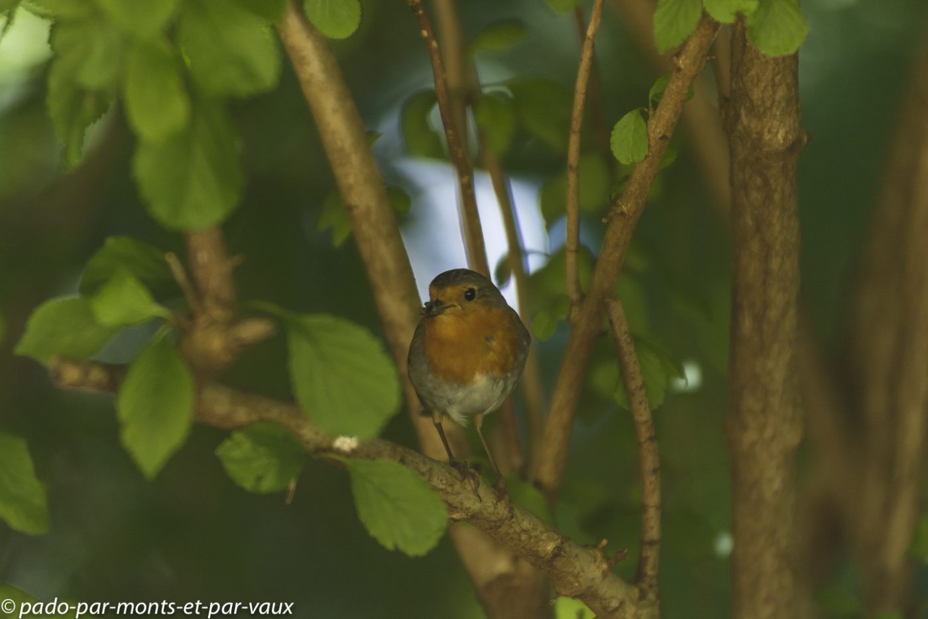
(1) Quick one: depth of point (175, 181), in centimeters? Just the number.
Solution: 82.1
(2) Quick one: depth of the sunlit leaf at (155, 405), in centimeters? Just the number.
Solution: 86.0
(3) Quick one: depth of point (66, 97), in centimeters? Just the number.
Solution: 86.4
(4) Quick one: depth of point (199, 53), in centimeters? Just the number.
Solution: 81.2
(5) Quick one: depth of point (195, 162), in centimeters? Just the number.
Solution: 82.6
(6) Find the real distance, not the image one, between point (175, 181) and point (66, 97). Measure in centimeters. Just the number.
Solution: 10.6
